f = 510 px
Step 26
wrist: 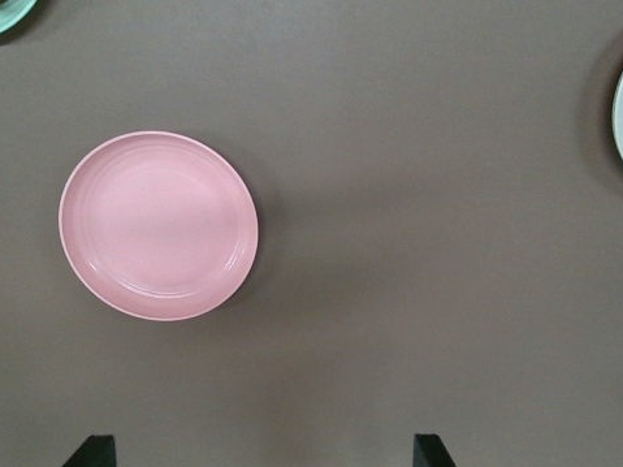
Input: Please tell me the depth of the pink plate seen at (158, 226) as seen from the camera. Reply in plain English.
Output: Maybe 526 mm.
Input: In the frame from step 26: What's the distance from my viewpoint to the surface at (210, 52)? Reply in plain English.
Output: Looks like 485 mm.
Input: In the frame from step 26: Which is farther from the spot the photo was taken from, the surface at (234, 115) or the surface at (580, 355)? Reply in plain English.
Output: the surface at (580, 355)
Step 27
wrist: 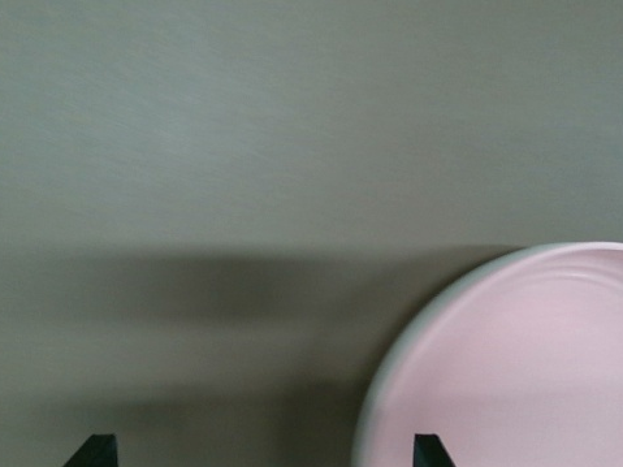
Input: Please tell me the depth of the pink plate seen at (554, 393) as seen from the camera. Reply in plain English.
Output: Around 246 mm.
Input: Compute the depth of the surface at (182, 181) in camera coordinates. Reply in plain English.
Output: The camera is 210 mm from the surface at (182, 181).
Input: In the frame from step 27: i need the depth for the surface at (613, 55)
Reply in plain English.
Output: Its depth is about 244 mm.
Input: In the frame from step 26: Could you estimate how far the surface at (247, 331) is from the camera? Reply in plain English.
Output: Looks like 568 mm.
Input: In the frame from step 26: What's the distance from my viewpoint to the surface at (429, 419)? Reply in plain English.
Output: 620 mm.
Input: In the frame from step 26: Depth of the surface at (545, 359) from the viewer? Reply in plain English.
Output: Looks like 611 mm.
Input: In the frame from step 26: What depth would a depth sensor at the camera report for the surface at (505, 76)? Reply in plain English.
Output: Approximately 515 mm.
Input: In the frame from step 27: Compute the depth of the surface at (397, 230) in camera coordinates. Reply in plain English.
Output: Somewhere near 231 mm.
